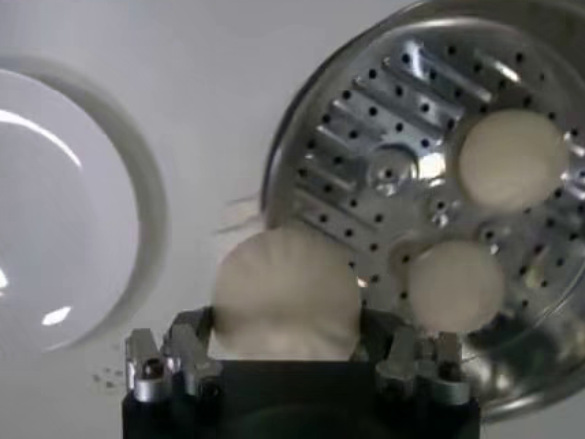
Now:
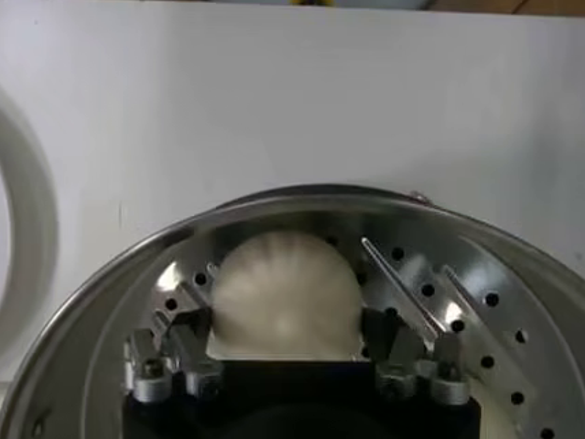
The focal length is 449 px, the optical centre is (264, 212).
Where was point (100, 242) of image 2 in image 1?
[198, 162]
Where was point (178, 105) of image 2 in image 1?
[224, 29]
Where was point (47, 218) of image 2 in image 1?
[148, 159]
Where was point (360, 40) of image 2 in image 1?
out of view
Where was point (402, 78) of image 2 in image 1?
out of view
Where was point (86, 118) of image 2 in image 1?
[152, 65]
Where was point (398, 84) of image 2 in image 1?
out of view
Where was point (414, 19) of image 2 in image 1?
out of view
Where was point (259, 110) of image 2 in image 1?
[289, 10]
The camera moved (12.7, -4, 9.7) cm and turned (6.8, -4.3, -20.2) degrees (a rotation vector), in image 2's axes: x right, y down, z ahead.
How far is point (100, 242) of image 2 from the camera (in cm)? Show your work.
Same point in image 1: (198, 162)
Lens distortion: small
Corrected for the turn = (198, 162) rotated by (-6.8, 4.3, 20.2) degrees = (244, 201)
Parallax in x = 244 - 100 = 144 px
Pixels from centre = 244 - 264 = -20 px
Depth = (focal length * move right - pixels from centre * move ahead) / parallax = (449 * 12.7 - (-20) * 9.7) / 144 = (5702.3 - (-194)) / 144 = 5896.3 / 144 = 40.9 cm
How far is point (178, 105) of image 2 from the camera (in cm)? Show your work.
Same point in image 1: (224, 29)
Lens distortion: small
Corrected for the turn = (224, 29) rotated by (-6.8, 4.3, 20.2) degrees = (312, 91)
Parallax in x = 312 - 178 = 134 px
Pixels from centre = 312 - 264 = 48 px
Depth = (focal length * move right - pixels from centre * move ahead) / parallax = (449 * 12.7 - 48 * 9.7) / 134 = (5702.3 - 465.6) / 134 = 5236.7 / 134 = 39.1 cm
